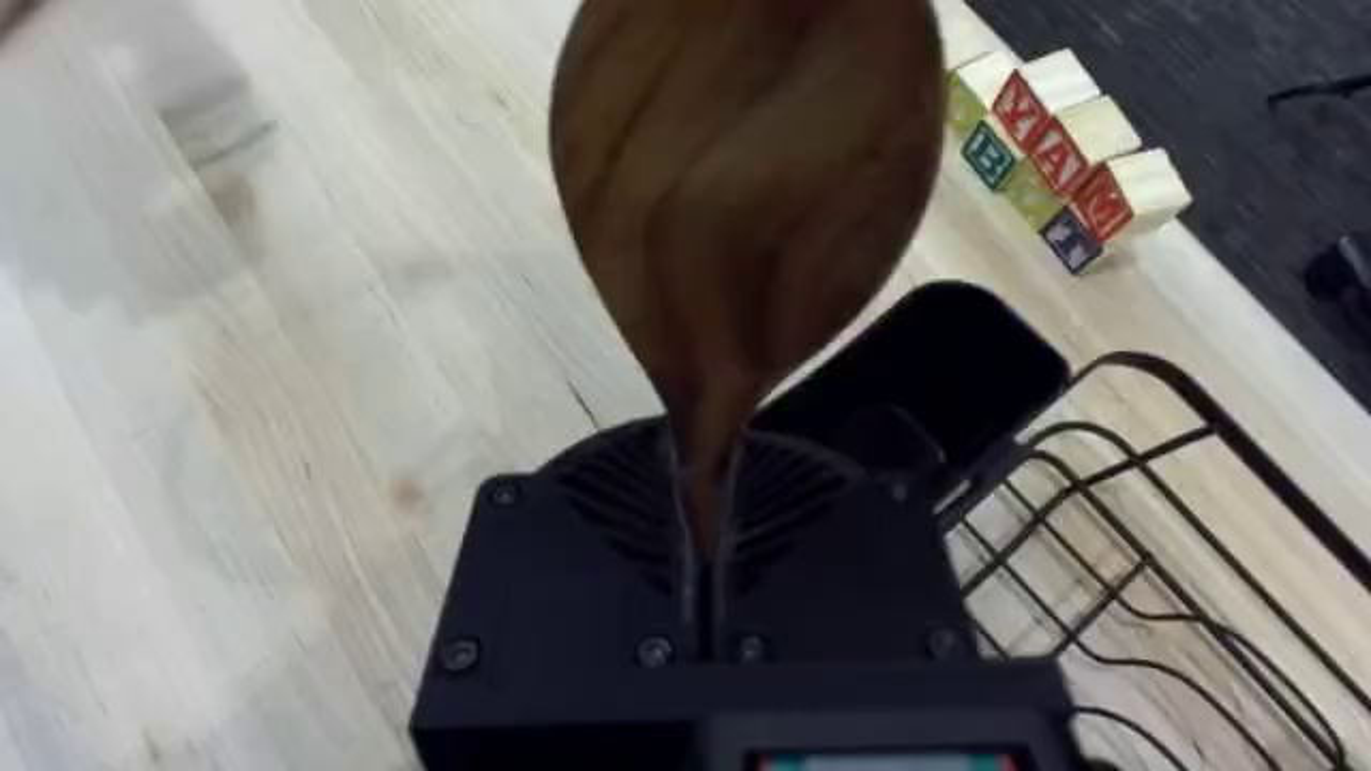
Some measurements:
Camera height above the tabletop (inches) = 13.6
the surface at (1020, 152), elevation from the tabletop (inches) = 1.2
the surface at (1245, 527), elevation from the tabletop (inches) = 0.0
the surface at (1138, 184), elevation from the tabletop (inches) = 2.3
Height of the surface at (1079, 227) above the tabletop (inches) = 1.0
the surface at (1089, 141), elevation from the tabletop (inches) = 2.3
